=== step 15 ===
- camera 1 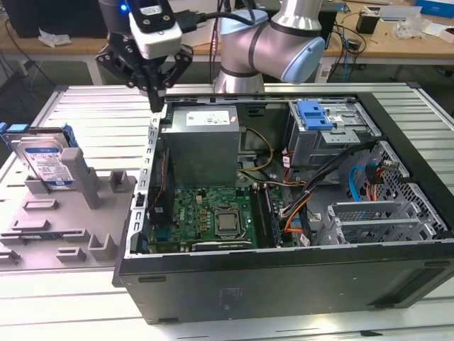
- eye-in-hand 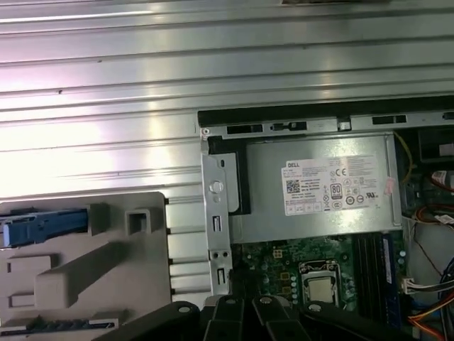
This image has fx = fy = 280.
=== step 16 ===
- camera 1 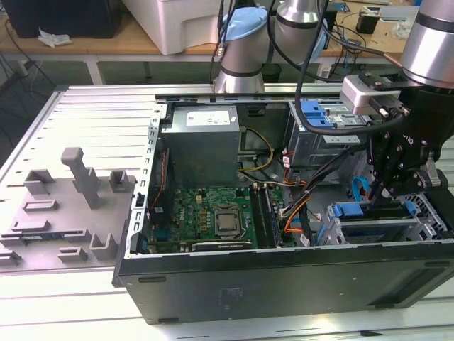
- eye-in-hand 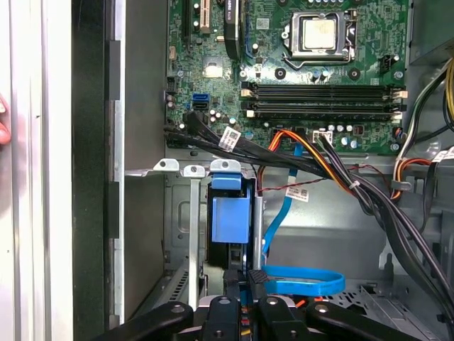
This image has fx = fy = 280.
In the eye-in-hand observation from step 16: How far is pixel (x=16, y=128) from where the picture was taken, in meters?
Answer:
Close to 0.342 meters.
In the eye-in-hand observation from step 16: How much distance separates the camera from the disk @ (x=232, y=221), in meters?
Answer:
Roughly 0.162 meters.
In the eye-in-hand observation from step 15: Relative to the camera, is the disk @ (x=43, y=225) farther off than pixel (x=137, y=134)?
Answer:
nope
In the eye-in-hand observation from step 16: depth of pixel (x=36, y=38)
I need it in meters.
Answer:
0.335 meters or so.
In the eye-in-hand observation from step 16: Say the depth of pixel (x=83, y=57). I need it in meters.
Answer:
Roughly 0.147 meters.
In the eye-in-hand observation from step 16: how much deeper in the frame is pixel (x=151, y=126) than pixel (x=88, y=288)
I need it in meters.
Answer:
Pixel (x=151, y=126) sits 0.104 meters further back.
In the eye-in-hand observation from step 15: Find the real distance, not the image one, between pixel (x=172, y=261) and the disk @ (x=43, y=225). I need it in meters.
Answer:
Approximately 0.170 meters.
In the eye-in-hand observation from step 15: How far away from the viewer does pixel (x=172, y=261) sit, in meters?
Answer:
I'd estimate 0.370 meters.
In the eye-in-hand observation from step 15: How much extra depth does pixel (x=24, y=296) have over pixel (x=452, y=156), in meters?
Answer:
Approximately 0.120 meters.
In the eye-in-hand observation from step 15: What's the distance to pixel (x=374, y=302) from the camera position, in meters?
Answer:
Pixel (x=374, y=302) sits about 0.353 meters away.
